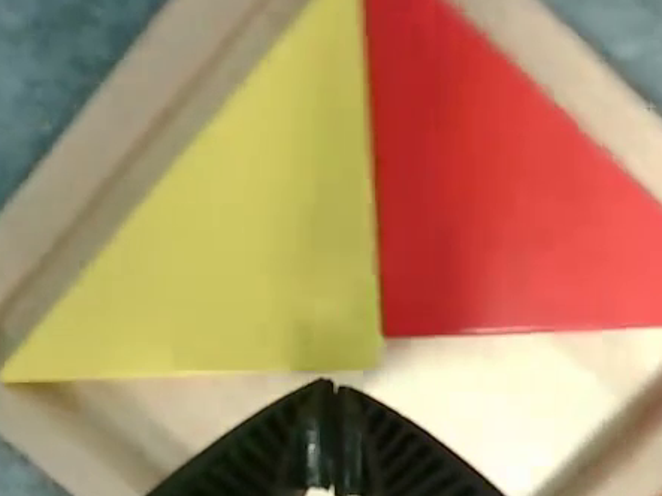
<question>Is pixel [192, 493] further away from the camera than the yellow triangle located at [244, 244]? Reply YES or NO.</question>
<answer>NO.</answer>
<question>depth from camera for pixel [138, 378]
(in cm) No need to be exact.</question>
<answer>13 cm.</answer>
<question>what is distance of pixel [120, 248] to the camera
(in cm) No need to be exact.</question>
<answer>12 cm.</answer>
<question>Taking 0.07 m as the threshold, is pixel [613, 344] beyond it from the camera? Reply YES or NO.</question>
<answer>YES.</answer>
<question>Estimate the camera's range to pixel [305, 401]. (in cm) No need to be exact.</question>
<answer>11 cm.</answer>
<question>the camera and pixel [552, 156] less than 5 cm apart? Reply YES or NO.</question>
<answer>NO.</answer>
